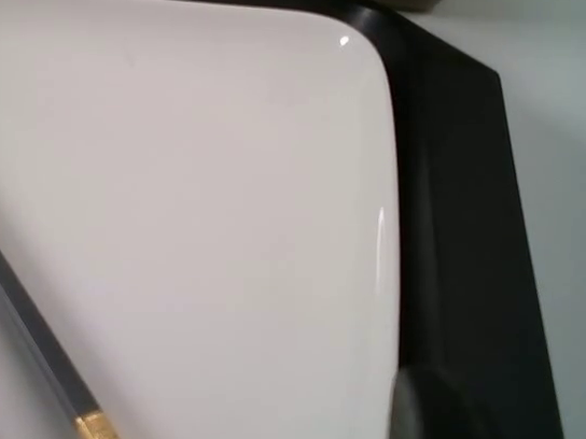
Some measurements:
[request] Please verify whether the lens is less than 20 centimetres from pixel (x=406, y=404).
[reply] Yes.
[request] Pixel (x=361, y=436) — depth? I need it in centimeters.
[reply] Relative to the camera, pixel (x=361, y=436) sits at a depth of 24.1 centimetres.
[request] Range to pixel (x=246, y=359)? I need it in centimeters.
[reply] Looking through the camera, pixel (x=246, y=359) is about 26.1 centimetres away.
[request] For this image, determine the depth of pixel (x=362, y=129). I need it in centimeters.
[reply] From where the picture was taken, pixel (x=362, y=129) is about 31.1 centimetres away.
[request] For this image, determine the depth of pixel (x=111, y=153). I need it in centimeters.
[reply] Relative to the camera, pixel (x=111, y=153) sits at a depth of 31.1 centimetres.
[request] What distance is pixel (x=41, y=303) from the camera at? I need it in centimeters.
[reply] Along the camera's viewing axis, pixel (x=41, y=303) is 26.8 centimetres out.
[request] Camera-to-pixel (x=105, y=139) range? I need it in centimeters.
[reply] The depth of pixel (x=105, y=139) is 31.6 centimetres.
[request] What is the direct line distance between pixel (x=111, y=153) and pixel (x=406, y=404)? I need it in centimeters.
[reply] The segment joining pixel (x=111, y=153) and pixel (x=406, y=404) has a length of 22.3 centimetres.
